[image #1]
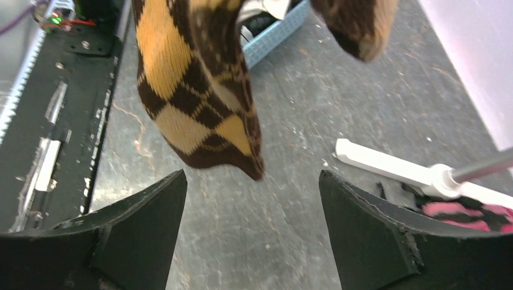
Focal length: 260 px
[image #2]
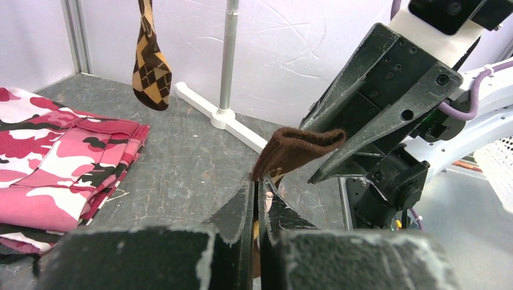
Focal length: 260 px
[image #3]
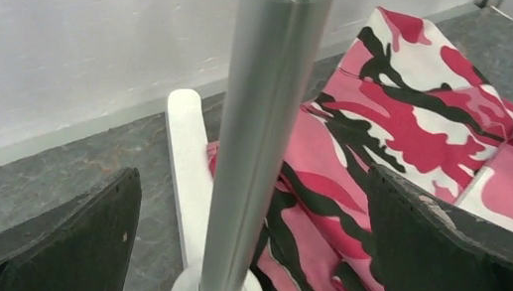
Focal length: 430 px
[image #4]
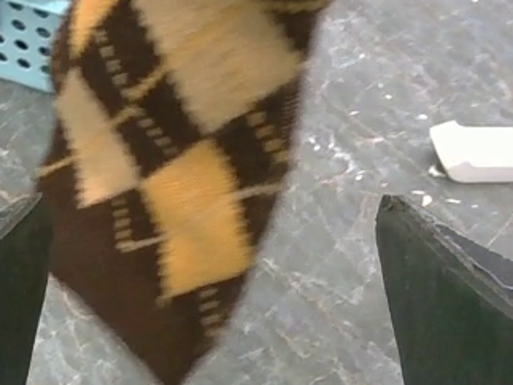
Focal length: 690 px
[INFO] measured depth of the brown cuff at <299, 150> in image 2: 13.4 cm
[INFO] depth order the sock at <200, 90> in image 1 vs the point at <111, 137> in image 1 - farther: the point at <111, 137> in image 1
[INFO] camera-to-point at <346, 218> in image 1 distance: 10.4 cm
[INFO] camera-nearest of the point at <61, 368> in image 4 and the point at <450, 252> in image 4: the point at <450, 252> in image 4
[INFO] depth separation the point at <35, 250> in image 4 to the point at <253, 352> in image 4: 20.9 cm
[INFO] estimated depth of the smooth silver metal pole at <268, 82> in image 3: 11.6 cm
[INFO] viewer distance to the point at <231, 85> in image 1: 10.5 cm
